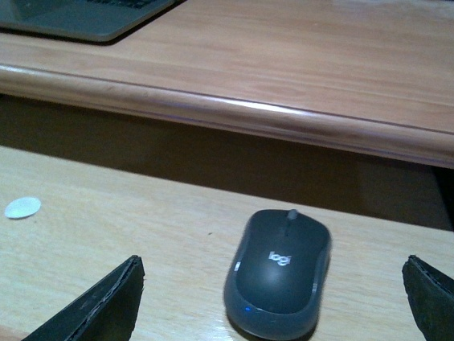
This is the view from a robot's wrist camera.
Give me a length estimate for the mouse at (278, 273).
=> 8.4 centimetres.
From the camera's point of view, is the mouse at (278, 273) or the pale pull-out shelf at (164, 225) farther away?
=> The pale pull-out shelf.
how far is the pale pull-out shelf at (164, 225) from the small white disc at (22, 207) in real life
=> 11.5 centimetres.
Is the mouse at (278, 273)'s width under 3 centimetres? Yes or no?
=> No.
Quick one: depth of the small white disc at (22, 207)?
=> 24.9 centimetres.
